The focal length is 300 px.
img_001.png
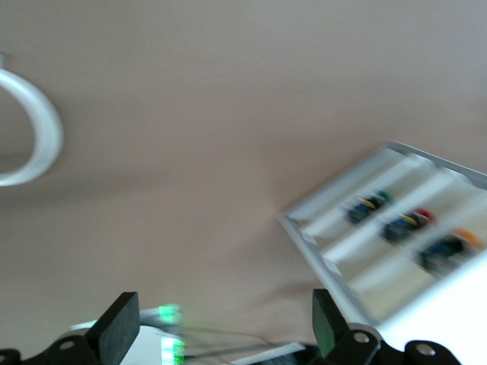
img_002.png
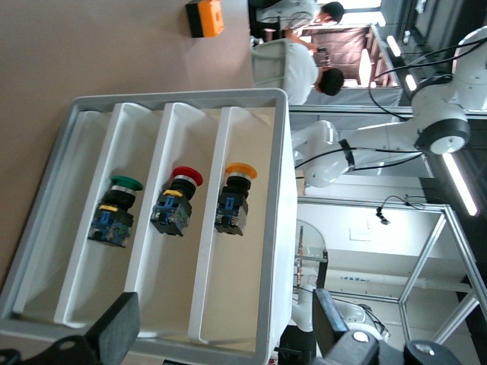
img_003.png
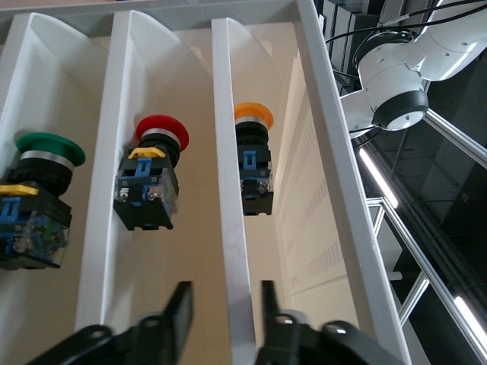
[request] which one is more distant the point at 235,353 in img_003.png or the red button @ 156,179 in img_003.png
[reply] red button @ 156,179 in img_003.png
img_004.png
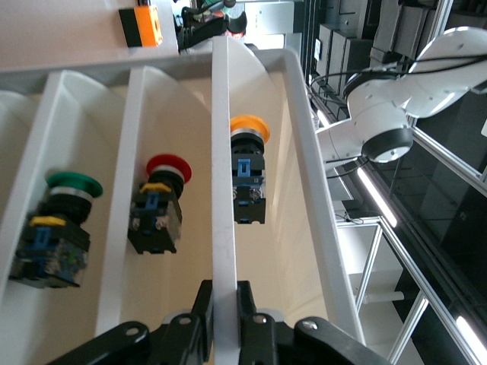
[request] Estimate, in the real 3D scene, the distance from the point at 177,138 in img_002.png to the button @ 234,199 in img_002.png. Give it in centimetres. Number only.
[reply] 11.0
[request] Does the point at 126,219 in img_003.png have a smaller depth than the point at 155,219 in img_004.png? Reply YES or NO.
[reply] YES
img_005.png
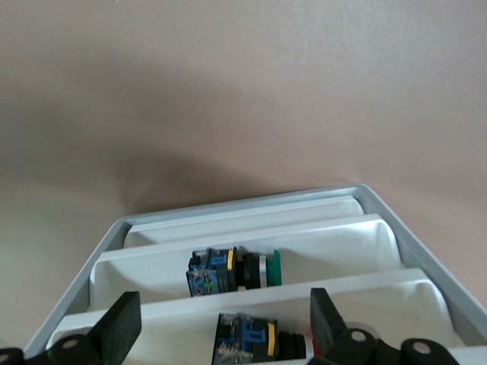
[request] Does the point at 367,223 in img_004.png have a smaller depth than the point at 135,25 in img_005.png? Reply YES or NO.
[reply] NO
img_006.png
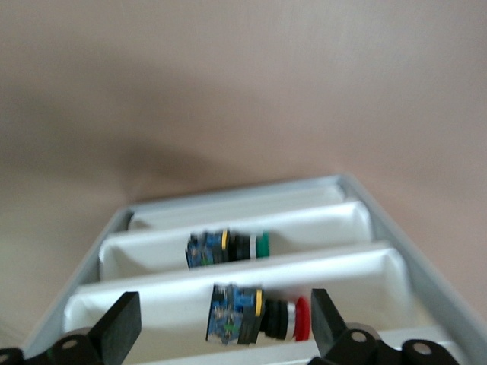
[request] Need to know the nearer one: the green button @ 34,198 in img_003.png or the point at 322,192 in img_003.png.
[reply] green button @ 34,198 in img_003.png
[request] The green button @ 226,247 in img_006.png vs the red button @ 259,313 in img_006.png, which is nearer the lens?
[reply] red button
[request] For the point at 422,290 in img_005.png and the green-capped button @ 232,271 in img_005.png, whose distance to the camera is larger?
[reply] green-capped button @ 232,271 in img_005.png
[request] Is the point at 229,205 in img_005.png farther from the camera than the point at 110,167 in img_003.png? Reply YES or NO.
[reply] YES
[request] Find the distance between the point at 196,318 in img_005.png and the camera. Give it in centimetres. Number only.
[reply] 20.1
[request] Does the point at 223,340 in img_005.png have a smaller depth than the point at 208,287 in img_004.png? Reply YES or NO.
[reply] NO
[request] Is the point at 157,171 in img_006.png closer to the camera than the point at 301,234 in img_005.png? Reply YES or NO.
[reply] NO
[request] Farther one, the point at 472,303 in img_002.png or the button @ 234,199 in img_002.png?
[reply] point at 472,303 in img_002.png
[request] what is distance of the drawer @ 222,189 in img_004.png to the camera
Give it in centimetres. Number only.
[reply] 16.9
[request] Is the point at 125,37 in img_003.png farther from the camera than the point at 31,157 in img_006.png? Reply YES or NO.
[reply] NO
